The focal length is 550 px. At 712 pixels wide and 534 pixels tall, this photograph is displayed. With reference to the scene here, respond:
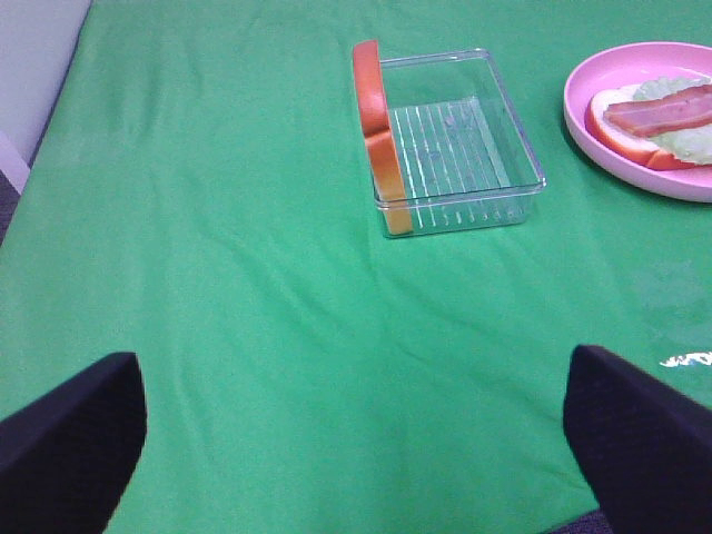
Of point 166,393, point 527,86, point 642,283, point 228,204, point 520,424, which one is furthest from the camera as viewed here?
point 527,86

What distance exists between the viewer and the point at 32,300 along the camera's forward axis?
0.443m

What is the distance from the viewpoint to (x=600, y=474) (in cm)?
10.8

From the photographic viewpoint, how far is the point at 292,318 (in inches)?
16.39

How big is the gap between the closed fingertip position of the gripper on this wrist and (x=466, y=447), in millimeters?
258

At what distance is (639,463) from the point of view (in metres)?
0.095

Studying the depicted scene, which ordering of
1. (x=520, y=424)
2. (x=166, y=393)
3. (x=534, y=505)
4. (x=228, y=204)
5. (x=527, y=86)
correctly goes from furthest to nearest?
(x=527, y=86) → (x=228, y=204) → (x=166, y=393) → (x=520, y=424) → (x=534, y=505)

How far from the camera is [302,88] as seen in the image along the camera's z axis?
0.600 meters

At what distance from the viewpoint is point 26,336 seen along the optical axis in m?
0.422

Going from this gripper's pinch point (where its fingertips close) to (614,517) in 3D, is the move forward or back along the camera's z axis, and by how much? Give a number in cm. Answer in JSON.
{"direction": "back", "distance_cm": 1.8}

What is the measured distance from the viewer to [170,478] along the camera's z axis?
1.144 feet

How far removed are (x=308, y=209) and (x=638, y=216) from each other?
27.7cm

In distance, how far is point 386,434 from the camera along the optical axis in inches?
14.07

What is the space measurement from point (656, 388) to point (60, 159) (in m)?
0.579

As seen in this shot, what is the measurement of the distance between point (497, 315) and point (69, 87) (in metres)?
0.533

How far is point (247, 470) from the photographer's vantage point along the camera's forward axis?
0.349 m

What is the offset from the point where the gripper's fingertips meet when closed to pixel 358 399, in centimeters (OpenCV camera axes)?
(0.3, 7.5, 25.2)

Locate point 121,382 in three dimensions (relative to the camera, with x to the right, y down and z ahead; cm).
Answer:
(-4.5, 2.7, 10.8)

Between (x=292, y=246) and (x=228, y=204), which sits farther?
(x=228, y=204)

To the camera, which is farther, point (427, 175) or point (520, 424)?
point (427, 175)

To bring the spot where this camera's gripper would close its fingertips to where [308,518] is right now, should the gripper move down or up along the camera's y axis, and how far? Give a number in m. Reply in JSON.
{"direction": "down", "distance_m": 0.133}

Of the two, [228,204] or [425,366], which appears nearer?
[425,366]

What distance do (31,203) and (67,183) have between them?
1.39 inches

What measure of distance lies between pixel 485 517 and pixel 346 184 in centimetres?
29.2

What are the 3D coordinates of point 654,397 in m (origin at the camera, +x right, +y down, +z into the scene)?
(0.051, 0.026, 0.093)

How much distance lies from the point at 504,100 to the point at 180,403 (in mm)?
363

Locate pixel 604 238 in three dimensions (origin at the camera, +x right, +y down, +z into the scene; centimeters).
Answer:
(20.2, -0.3, 44.6)
